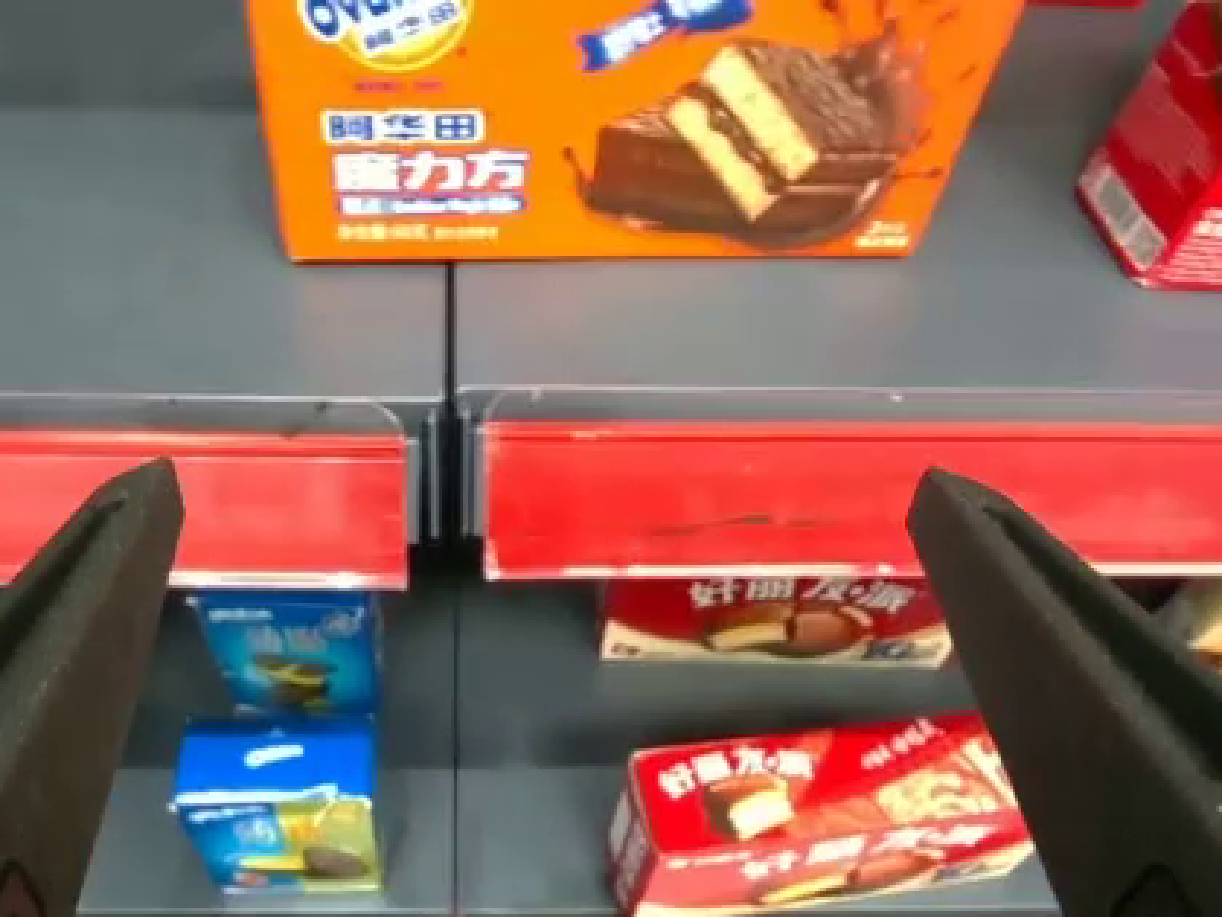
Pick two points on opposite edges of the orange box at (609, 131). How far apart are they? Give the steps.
Real span ≈ 17.1 cm
Opposite edges: (269, 131), (967, 131)
Apparent span = 967 − 269 = 698 px
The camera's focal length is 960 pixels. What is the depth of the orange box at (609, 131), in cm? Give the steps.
Depth = focal length × real span / apparent span = 960 × 17.1 / 698 = 23.5 cm
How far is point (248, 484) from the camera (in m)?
0.230
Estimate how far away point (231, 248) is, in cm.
26.6
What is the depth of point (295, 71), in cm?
21.9
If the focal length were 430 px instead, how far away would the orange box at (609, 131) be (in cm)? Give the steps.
Depth = focal length × real span / apparent span = 430 × 17.1 / 698 = 10.5 cm
